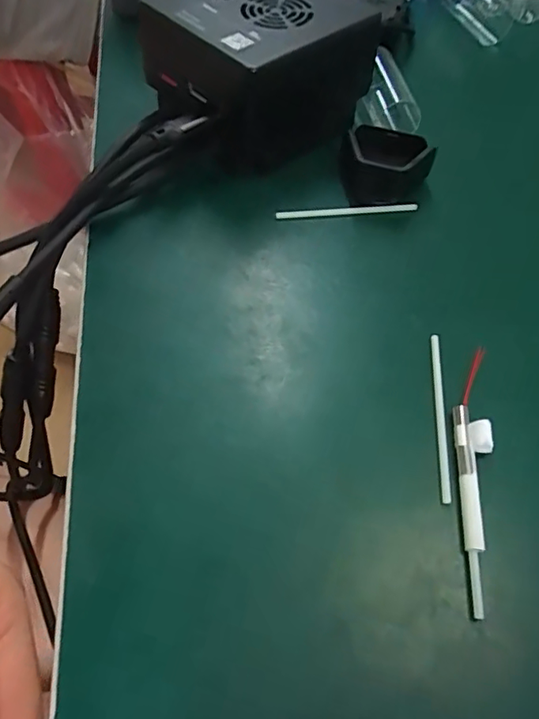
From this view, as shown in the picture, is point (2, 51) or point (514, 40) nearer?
point (514, 40)

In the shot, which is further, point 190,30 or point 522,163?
point 522,163

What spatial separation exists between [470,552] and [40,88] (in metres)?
0.905

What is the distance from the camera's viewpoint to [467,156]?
0.434m

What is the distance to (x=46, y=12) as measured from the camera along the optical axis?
75.8 centimetres

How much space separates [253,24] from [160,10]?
39mm

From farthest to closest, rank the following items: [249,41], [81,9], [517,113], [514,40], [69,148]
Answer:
[69,148] > [81,9] > [517,113] > [514,40] > [249,41]

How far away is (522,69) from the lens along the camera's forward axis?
345 mm

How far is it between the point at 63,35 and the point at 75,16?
1.78 inches

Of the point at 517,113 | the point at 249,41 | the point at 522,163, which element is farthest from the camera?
the point at 522,163

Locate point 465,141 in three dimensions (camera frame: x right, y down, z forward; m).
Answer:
(0.152, -0.170, 0.416)

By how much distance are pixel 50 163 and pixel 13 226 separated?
139 mm

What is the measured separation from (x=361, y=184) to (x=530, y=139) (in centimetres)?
25.4

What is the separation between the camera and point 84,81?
0.814 metres

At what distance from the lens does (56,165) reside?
2.909ft

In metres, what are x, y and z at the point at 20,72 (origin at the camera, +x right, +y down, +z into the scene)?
(-0.371, -0.427, 0.796)

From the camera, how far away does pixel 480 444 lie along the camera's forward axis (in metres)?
0.162

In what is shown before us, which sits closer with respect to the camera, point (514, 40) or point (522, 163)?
point (514, 40)

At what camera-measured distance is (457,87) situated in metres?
0.363

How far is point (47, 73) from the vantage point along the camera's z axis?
814 millimetres

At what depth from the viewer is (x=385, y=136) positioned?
238mm

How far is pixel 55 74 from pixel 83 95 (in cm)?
4.9

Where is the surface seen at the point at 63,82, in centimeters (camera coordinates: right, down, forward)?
(-32.1, -43.2, 83.5)
